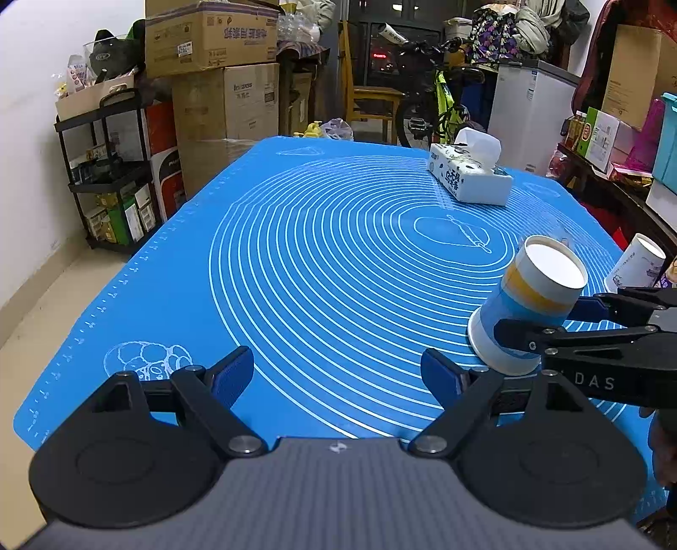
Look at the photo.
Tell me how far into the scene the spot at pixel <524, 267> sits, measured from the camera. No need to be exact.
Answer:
About 17 centimeters.
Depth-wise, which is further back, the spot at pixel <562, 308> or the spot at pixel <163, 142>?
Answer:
It's the spot at pixel <163, 142>.
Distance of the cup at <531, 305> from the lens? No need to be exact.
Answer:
The depth is 17 centimeters.
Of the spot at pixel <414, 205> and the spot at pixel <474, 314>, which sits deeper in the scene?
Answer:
The spot at pixel <414, 205> sits farther back.
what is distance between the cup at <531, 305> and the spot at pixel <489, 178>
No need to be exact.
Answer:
Somewhere around 28 centimeters.
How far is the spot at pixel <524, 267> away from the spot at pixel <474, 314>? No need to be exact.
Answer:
That's roughly 7 centimeters.
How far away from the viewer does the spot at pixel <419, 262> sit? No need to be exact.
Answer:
29 centimeters or so.
